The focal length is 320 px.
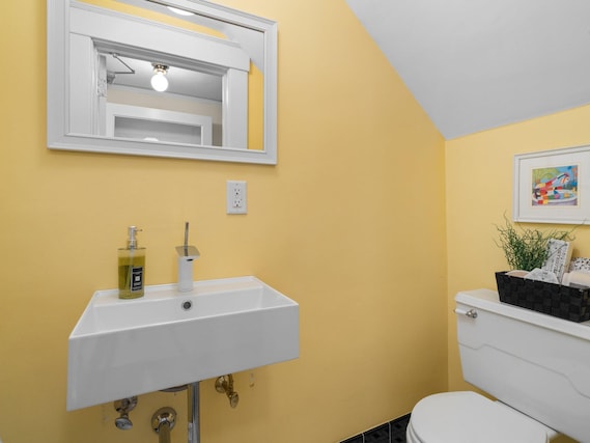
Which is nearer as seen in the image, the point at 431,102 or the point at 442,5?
the point at 442,5

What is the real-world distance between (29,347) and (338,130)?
49.9 inches

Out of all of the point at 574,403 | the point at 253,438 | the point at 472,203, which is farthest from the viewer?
the point at 472,203

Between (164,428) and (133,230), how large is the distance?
24.1 inches

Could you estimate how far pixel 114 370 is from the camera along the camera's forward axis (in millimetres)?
694

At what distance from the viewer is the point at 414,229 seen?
1.54m

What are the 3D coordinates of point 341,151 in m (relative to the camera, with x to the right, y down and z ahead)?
(0.20, -0.29, 1.35)

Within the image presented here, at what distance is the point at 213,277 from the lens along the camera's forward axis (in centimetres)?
112

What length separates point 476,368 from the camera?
1.25m

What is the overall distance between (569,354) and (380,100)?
3.82ft

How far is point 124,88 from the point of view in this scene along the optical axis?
1.03 meters

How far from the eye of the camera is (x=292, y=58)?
1259 mm

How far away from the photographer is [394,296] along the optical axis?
1485 millimetres

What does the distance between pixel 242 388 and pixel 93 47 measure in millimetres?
1224

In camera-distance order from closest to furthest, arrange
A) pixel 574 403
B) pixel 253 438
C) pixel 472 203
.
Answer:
pixel 574 403 < pixel 253 438 < pixel 472 203

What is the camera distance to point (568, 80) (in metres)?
1.11

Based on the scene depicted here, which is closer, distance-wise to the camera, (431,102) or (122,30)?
(122,30)

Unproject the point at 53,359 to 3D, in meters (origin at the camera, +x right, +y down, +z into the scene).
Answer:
(-0.70, 0.40, 0.94)

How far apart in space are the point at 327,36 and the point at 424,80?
1.61ft

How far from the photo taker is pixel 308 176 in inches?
50.7

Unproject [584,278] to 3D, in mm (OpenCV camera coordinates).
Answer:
(929, 183, 1019)

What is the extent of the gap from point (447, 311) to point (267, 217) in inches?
42.7

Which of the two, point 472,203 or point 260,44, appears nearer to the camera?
point 260,44
